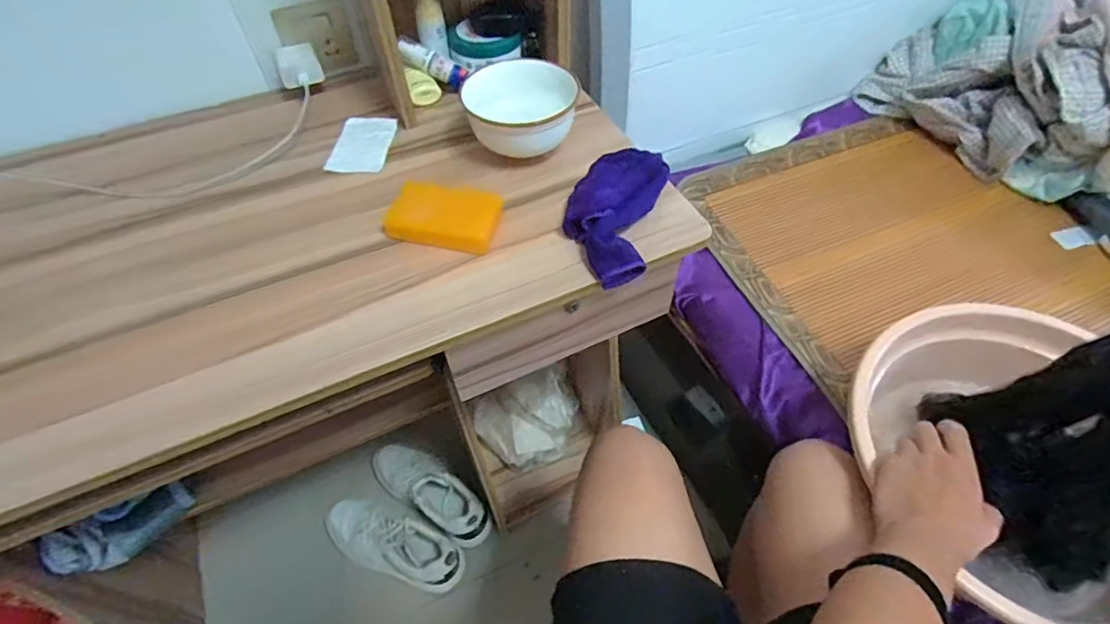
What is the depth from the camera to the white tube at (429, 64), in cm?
70.6
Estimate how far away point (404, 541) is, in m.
0.999
